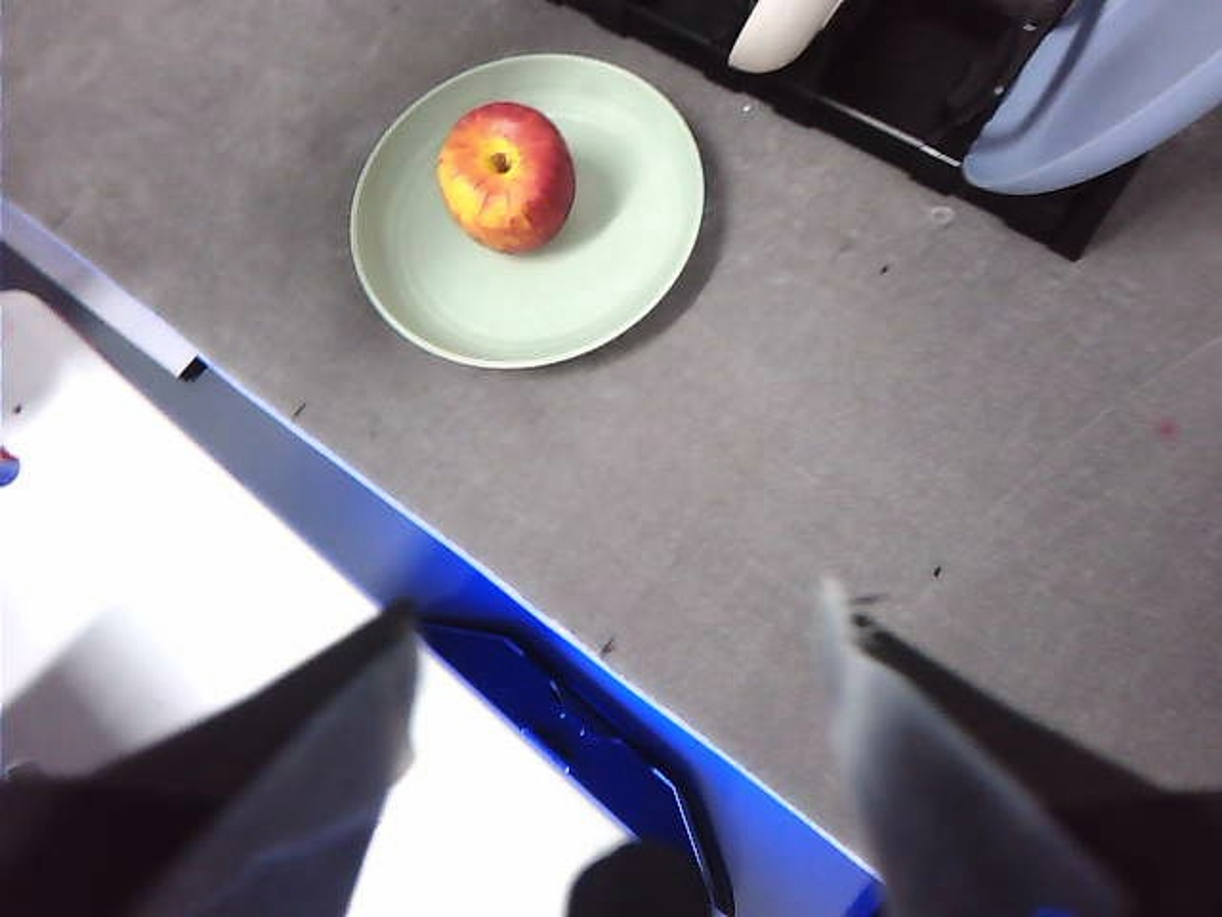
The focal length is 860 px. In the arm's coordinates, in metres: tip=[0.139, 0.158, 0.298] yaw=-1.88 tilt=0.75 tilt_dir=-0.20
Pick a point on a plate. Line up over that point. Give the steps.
Plate: at (482, 306)
Spot straight below the gripper: (677, 735)
Error right in the image ≈ -0.108 m
Error up in the image ≈ 0.228 m
Image right, in the arm's axes = (cos(yaw), sin(yaw)) = (cos(-1.88), sin(-1.88)) = (-0.304, -0.953)
Image up, in the arm's axes = (-sin(yaw), cos(yaw)) = (0.953, -0.304)
Move = error right * image right + error up * image up = -0.108 * (-0.304, -0.953) + 0.228 * (0.953, -0.304) = (0.250, 0.034) m
Goal = tip + move = (0.139, 0.158) + (0.250, 0.034) = (0.389, 0.192) m
Distance to move = sqrt(0.250^2 + 0.034^2) = 0.252 m
Lined up to begin with (within 0.02 m)? 0.252 >= 0.02, so no
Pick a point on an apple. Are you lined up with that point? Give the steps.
Apple: at (506, 176)
Spot straight below the gripper: (677, 735)
Error right in the image ≈ -0.083 m
Error up in the image ≈ 0.266 m
Image right, in the arm's axes = (cos(yaw), sin(yaw)) = (cos(-1.88), sin(-1.88)) = (-0.304, -0.953)
Image up, in the arm's axes = (-sin(yaw), cos(yaw)) = (0.953, -0.304)
Move = error right * image right + error up * image up = -0.083 * (-0.304, -0.953) + 0.266 * (0.953, -0.304) = (0.279, -0.002) m
Goal = tip + move = (0.139, 0.158) + (0.279, -0.002) = (0.418, 0.156) m
Distance to move = sqrt(0.279^2 + (-0.002)^2) = 0.279 m
Lined up (within 0.02 m)? 0.279 >= 0.02, so no
